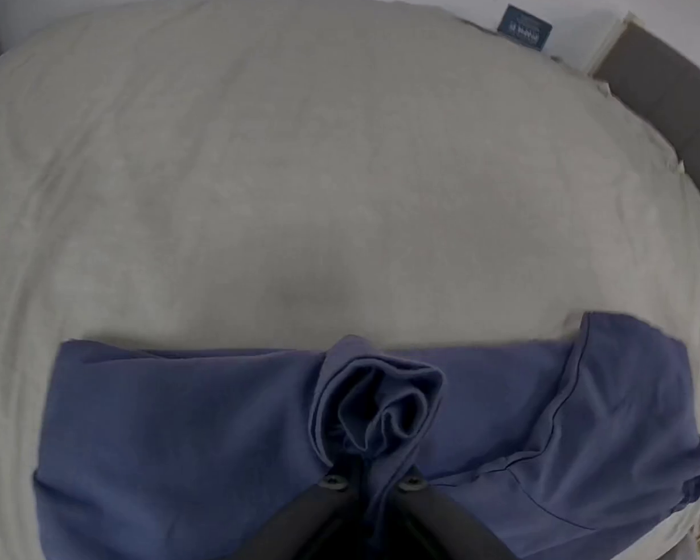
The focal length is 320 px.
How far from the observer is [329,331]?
168mm

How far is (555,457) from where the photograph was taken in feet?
0.439

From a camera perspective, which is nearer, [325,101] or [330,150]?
[330,150]

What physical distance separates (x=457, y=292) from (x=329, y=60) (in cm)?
31.6

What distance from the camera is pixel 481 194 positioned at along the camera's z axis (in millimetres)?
249

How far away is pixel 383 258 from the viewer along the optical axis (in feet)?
0.648

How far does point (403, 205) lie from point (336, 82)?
18.0cm

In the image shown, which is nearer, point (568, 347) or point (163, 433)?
point (163, 433)

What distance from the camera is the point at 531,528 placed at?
118 mm

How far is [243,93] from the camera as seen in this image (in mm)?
267

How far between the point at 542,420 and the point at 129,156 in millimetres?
338

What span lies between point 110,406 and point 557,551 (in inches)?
10.11

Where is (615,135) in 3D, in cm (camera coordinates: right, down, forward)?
(49.1, -29.7, 43.8)

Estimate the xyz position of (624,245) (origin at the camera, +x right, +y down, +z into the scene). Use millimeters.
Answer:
(299, -49, 270)

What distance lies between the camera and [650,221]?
0.313 metres

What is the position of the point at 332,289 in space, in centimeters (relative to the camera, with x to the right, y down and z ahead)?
(-1.0, 0.5, 18.1)

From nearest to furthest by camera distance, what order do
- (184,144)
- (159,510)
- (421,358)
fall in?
(159,510), (421,358), (184,144)

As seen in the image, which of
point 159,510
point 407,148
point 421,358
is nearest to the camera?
point 159,510

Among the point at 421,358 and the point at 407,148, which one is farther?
the point at 407,148

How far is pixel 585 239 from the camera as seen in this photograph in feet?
0.837

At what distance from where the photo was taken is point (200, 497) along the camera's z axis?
0.108 metres

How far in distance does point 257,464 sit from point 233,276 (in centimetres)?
10.0

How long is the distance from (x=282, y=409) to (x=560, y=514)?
16.7 cm
